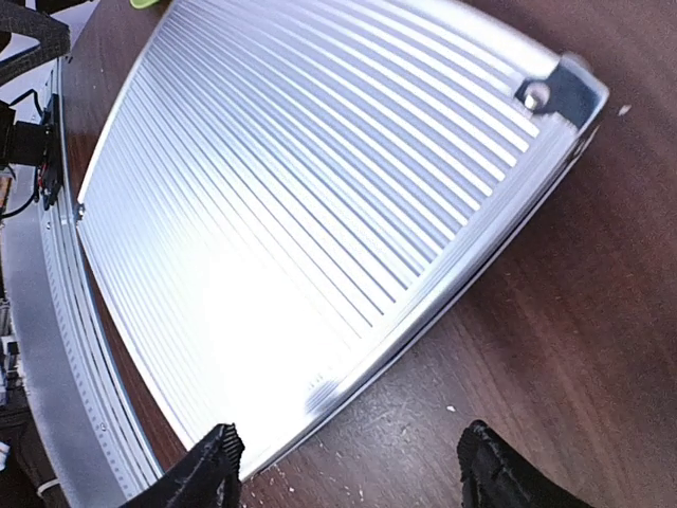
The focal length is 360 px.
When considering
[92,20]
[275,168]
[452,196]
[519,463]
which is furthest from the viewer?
[92,20]

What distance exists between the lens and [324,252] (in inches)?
4.02

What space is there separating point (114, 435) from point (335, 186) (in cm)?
37.8

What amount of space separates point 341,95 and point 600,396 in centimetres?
15.3

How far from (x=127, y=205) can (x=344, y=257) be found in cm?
12.3

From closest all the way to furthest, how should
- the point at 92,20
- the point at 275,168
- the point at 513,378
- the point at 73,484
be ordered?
the point at 275,168 → the point at 513,378 → the point at 92,20 → the point at 73,484

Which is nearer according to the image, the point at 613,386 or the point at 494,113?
the point at 494,113

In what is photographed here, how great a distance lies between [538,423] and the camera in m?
0.127

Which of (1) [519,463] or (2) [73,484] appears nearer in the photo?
(1) [519,463]

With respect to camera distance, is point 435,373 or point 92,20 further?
point 92,20

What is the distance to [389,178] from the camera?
0.308 feet

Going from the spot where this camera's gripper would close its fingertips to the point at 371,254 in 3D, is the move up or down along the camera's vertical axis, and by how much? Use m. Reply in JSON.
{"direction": "up", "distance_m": 0.054}

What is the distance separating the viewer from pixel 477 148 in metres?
0.084

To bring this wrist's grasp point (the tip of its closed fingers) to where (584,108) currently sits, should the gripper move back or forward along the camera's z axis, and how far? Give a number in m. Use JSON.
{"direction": "back", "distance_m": 0.021}

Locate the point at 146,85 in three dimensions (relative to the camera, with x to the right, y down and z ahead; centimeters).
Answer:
(-10.3, -8.7, 15.4)

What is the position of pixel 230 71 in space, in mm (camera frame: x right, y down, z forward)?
(-45, -71, 124)

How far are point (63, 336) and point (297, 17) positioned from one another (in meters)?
0.463

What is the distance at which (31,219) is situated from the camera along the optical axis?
1.428ft

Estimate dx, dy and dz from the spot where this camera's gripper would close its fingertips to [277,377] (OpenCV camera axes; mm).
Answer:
(-23, -14, 17)

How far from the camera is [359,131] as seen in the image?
9.8 centimetres

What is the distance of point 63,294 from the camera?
346 millimetres

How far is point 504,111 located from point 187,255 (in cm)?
11.8

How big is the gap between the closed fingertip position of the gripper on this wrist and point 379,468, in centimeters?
9.1

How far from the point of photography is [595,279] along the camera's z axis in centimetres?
11.8

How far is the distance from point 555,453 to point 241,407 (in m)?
0.134

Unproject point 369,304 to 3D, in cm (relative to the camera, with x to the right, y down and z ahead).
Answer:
(0.7, 1.4, 9.5)

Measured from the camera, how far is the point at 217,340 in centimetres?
12.2
